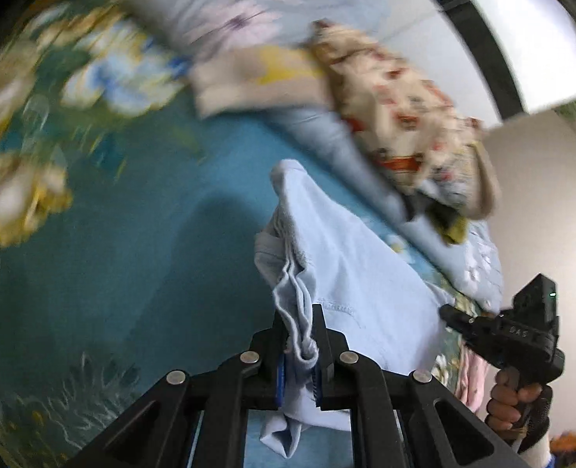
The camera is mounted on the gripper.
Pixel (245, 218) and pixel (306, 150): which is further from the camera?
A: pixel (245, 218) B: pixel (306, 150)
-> B: pixel (306, 150)
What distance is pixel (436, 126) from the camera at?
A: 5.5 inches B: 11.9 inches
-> B: 11.9 inches
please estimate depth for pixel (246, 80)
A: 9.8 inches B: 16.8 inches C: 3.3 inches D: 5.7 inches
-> A: 9.8 inches
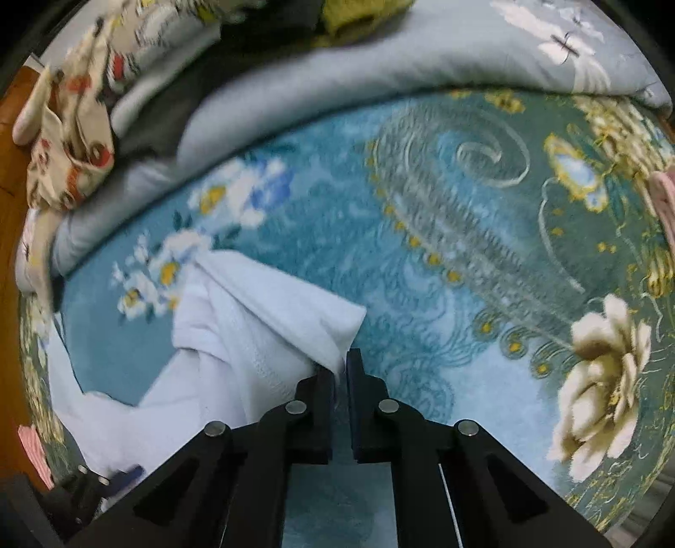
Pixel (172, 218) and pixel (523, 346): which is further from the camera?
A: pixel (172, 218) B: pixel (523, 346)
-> A: pixel (172, 218)
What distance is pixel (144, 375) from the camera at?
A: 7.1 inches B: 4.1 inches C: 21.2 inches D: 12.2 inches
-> A: 7.1 inches
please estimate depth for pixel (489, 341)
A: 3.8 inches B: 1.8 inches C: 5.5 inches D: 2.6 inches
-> C: 5.5 inches
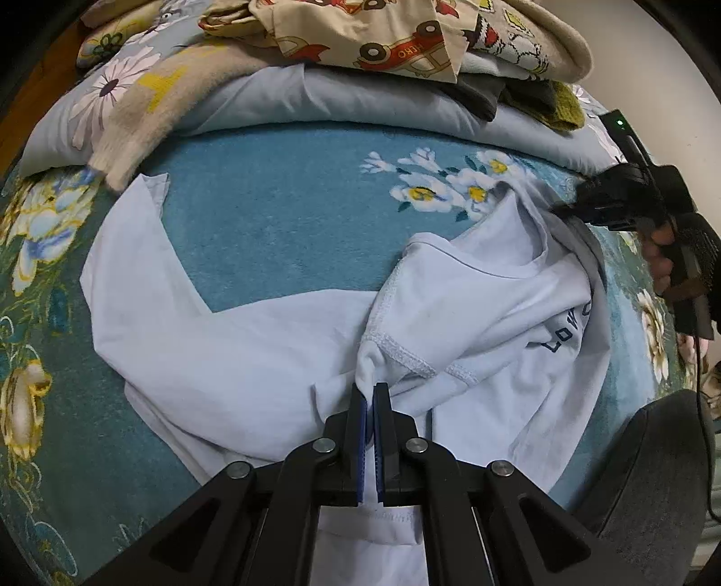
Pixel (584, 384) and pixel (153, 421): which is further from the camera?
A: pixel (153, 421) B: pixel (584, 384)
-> B: pixel (584, 384)
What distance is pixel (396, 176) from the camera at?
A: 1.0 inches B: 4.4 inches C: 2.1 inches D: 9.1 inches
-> D: 9.1 inches
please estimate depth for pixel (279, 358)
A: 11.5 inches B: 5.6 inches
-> B: 5.6 inches
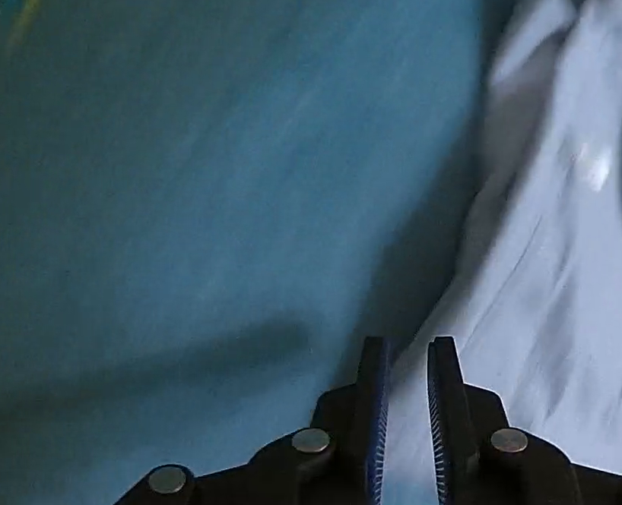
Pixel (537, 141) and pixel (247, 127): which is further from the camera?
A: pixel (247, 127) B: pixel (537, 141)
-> B: pixel (537, 141)
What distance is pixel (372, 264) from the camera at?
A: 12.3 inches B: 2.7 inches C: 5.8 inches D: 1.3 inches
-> C: 5.8 inches
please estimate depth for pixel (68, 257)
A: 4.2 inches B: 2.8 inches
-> A: 4.2 inches
